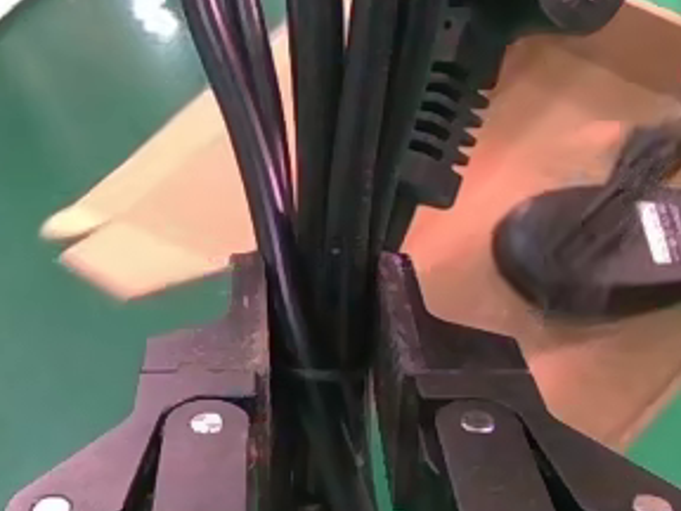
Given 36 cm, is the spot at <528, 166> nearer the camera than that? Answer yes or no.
No.
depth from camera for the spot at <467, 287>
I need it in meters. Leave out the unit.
0.50
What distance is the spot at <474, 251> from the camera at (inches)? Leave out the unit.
20
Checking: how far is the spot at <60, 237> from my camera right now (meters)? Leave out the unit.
0.55
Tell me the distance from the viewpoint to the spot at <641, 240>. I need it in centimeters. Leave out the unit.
47
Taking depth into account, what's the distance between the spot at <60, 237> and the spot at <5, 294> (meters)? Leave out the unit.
0.04
